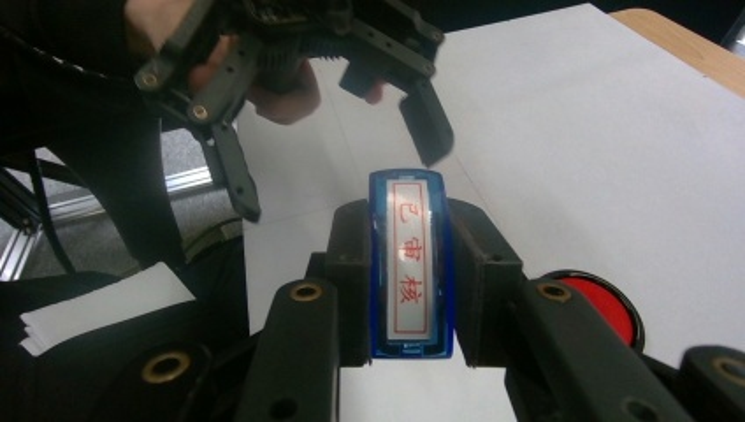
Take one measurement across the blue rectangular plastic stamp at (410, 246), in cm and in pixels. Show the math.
Physical span ≈ 4.6 cm
Edges: (410, 169), (412, 357)
Span in pixels = √((412 − 410)² + (357 − 169)²) = 188 px
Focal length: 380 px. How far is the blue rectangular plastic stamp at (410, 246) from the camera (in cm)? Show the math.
Distance = focal length × physical span ÷ span in pixels = 380 × 4.6 ÷ 188 = 9.3 cm
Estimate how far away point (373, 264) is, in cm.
8.9
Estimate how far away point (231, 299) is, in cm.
35.4
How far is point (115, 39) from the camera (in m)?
0.230
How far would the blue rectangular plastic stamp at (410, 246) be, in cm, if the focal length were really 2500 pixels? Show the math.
Distance = focal length × physical span ÷ span in pixels = 2500 × 4.6 ÷ 188 = 61.2 cm
